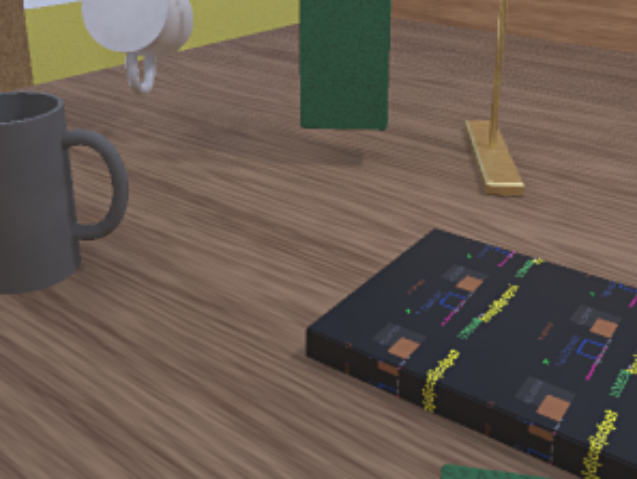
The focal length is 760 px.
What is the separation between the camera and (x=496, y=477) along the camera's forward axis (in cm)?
30.2

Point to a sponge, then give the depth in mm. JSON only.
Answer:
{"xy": [344, 59], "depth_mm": 606}

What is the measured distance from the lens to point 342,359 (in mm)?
402

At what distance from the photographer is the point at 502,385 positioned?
36.8 cm

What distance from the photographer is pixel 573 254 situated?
518 millimetres

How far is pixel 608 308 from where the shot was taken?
42.7cm

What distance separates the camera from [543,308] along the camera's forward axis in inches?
16.80

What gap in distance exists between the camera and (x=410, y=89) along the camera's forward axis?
0.88 meters

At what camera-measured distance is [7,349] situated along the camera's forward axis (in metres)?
0.42

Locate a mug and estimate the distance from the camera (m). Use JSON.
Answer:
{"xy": [22, 190], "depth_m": 0.445}
